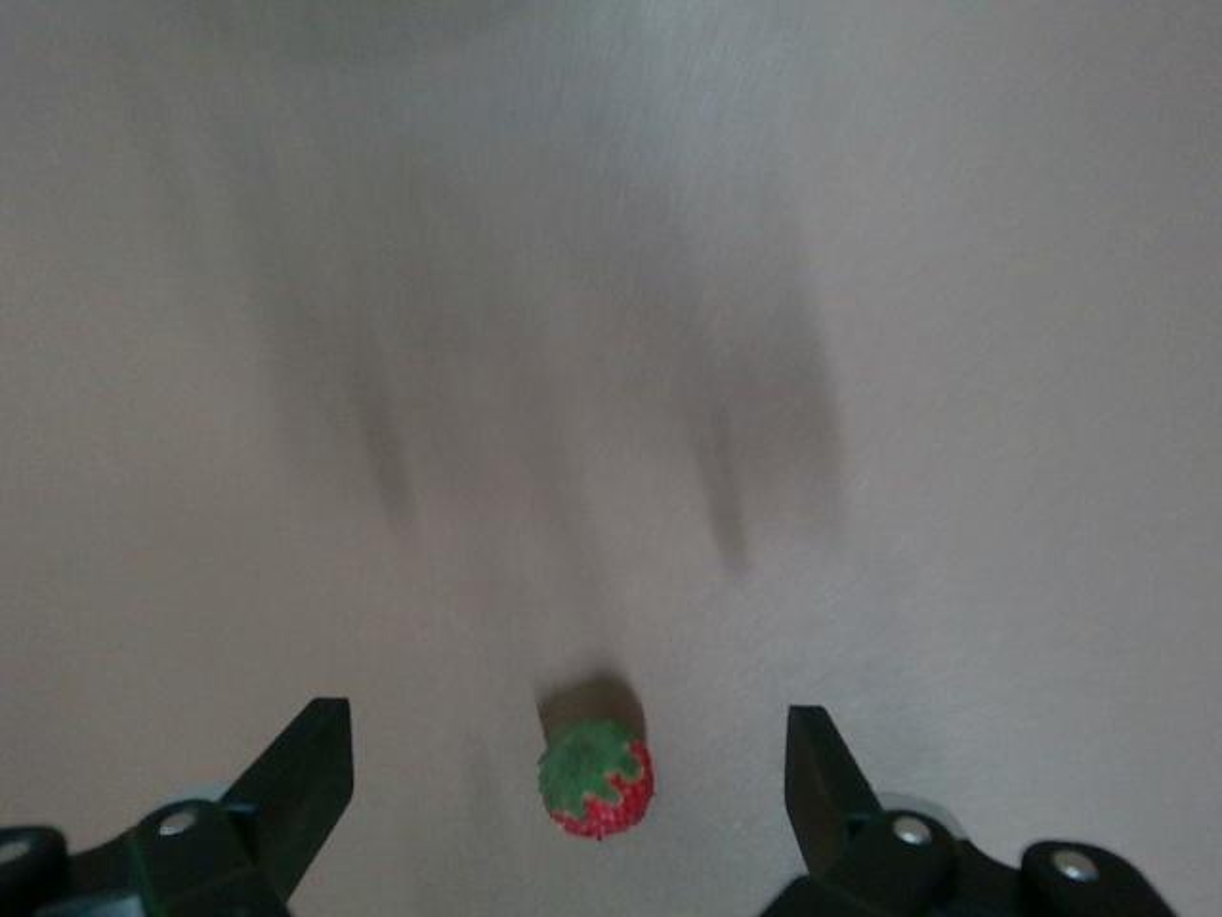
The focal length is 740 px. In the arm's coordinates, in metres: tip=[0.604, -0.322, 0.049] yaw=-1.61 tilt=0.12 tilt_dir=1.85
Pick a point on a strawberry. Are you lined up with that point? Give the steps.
Strawberry: at (596, 768)
Spot straight below the gripper: (604, 654)
Error right in the picture ≈ 0.000 m
Error up in the picture ≈ -0.026 m
Picture right, in the arm's axes = (cos(yaw), sin(yaw)) = (cos(-1.61), sin(-1.61)) = (-0.039, -0.999)
Picture up, in the arm's axes = (-sin(yaw), cos(yaw)) = (0.999, -0.039)
Move = error right × picture right + error up × picture up = 0.000 × (-0.039, -0.999) + (-0.026) × (0.999, -0.039) = (-0.026, 0.001) m
Target = tip + move = (0.604, -0.322) + (-0.026, 0.001) = (0.578, -0.321) m
Distance to move = √((-0.026)² + 0.001²) = 0.026 m
Lined up (within 0.02 m)? 0.026 ≥ 0.02, so no
